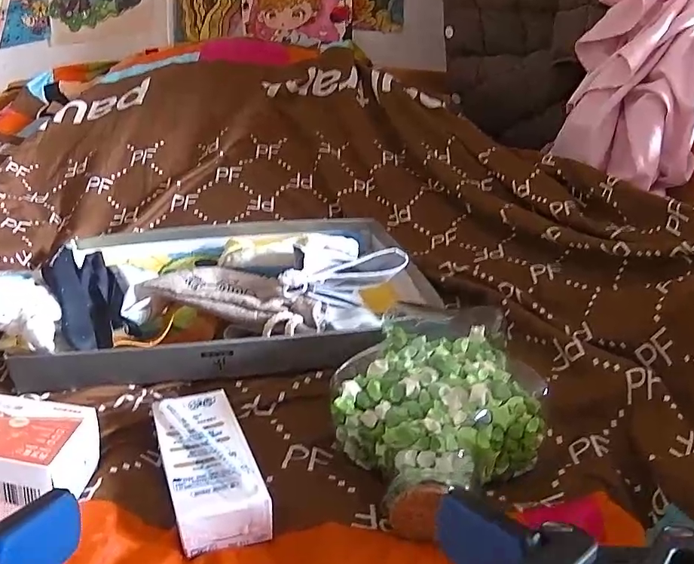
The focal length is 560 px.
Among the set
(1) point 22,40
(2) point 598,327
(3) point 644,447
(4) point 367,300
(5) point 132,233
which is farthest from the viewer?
(1) point 22,40

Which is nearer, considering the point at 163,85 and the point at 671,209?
the point at 671,209

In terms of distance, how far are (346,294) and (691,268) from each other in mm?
302

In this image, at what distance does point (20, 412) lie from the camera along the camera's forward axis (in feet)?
0.937

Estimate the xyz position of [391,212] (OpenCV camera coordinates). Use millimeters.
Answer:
(56, -86, 689)

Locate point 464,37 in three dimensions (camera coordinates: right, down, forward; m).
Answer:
(0.226, -0.450, 0.945)

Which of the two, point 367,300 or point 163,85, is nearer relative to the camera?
point 367,300

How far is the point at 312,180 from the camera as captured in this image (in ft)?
2.397

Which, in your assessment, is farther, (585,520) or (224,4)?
(224,4)

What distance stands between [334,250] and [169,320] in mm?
146

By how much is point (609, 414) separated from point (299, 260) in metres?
0.261

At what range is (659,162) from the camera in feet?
1.798

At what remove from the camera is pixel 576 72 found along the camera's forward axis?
742 millimetres

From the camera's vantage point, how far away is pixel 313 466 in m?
0.343

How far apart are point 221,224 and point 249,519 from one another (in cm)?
39.6

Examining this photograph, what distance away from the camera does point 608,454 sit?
0.324 metres

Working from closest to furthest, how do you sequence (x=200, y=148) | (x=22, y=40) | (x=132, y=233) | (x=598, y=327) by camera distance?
(x=598, y=327) → (x=132, y=233) → (x=200, y=148) → (x=22, y=40)

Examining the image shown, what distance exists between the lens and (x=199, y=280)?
0.437 meters

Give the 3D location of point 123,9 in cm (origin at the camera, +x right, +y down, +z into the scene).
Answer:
(-48.8, -65.9, 112.8)

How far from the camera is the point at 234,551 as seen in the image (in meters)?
0.271

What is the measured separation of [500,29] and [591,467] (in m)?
0.800

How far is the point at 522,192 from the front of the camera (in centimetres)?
61.5

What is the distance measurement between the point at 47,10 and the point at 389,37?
81.4cm
